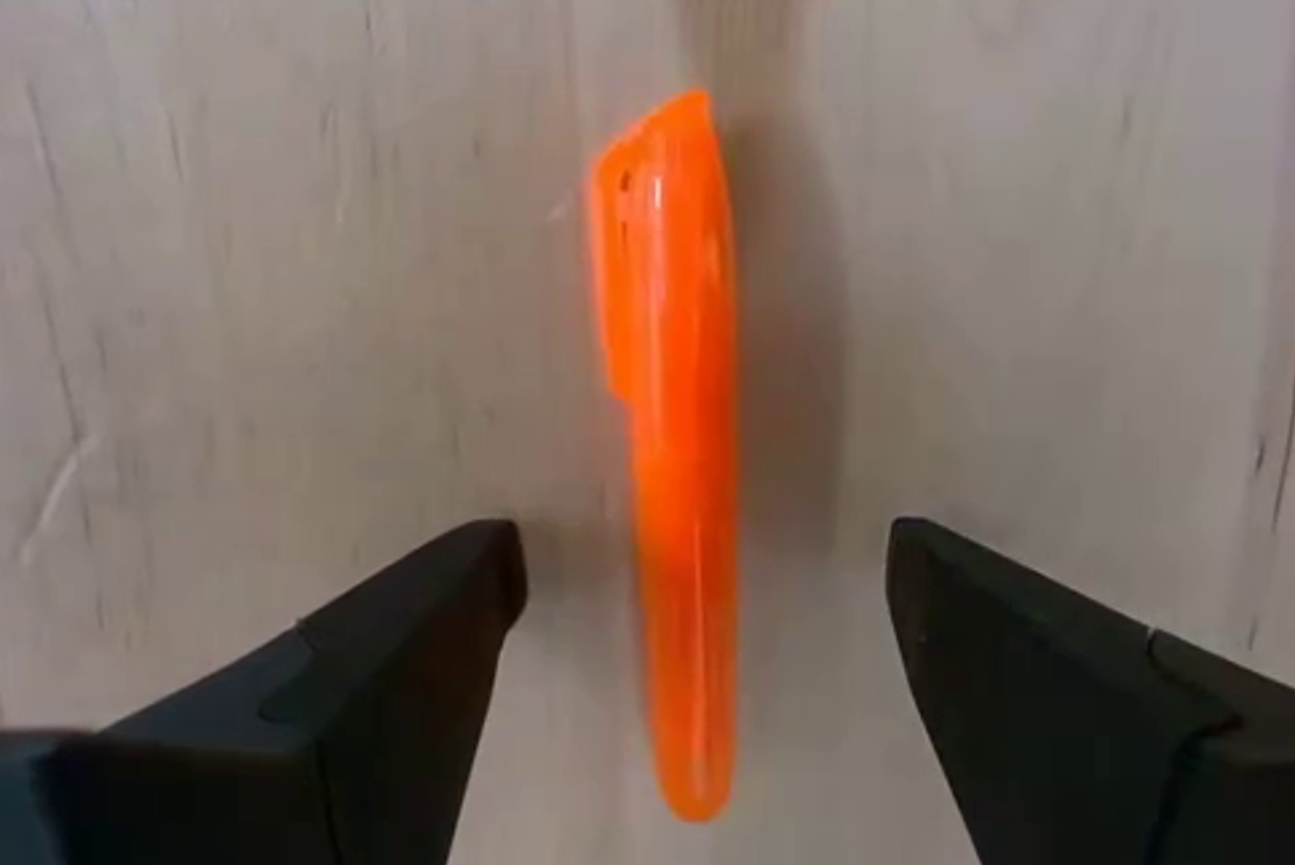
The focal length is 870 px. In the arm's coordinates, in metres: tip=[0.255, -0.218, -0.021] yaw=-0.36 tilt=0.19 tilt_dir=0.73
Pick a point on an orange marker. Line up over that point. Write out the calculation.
Orange marker: pixel (672, 432)
Going straight down, the gripper lands at: (709, 564)
Offset right in the image ≈ -0.008 m
Offset up in the image ≈ 0.022 m
Image right, in the arm's axes = (cos(yaw), sin(yaw)) = (cos(-0.36), sin(-0.36)) = (0.936, -0.352)
Image up, in the arm's axes = (-sin(yaw), cos(yaw)) = (0.352, 0.936)
Move = offset right * image right + offset up * image up = -0.008 * (0.936, -0.352) + 0.022 * (0.352, 0.936) = (0.000, 0.023) m
Target = tip + move = (0.255, -0.218) + (0.000, 0.023) = (0.255, -0.195) m
Distance to move = sqrt(0.000^2 + 0.023^2) = 0.023 m
Lined up before moving (within 0.02 m)? 0.023 >= 0.02, so no
